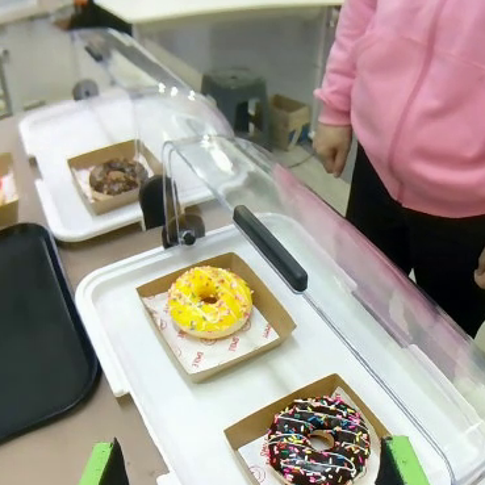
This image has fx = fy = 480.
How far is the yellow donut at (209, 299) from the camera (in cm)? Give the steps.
Real size ≈ 9.1 cm
Edges: (168, 302), (251, 302)
Size in the image = 251 − 168 = 83 px
Depth = focal length × real size / size in the image = 480 × 9.1 / 83 = 52.6 cm
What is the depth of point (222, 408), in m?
0.463
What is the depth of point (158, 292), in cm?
55.1
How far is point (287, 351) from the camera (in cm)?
51.4
